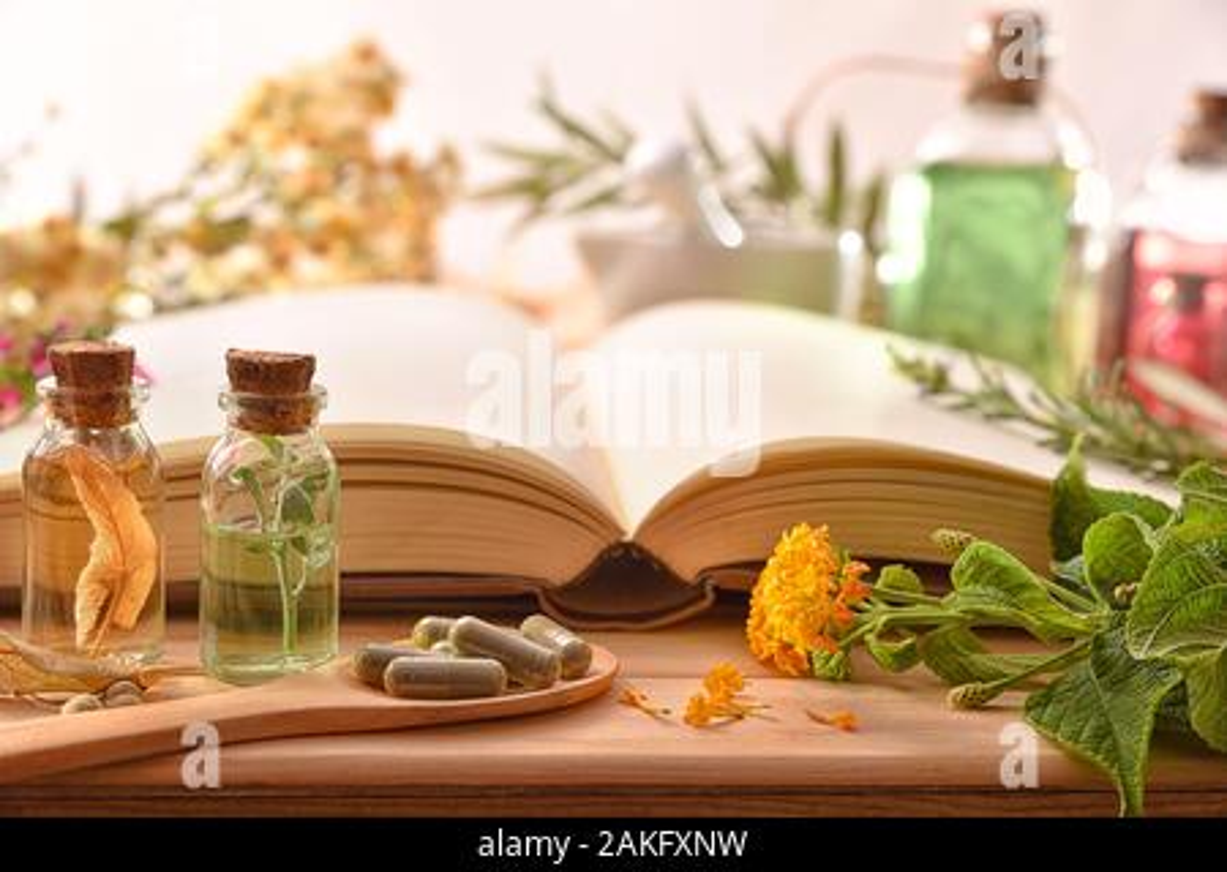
the small glass jar at (94, 513) ↔ the glass bottle with cork at (1002, 216) distance ... 0.39 meters
the herbal capsule at (445, 677) ↔ the spot at (69, 600) distance ... 0.08 meters
the spot at (1029, 521) ↔ the spot at (143, 483) distance ... 0.18 meters
the spot at (974, 145) ↔ the dried herb piece at (110, 551) distance ... 0.39 meters
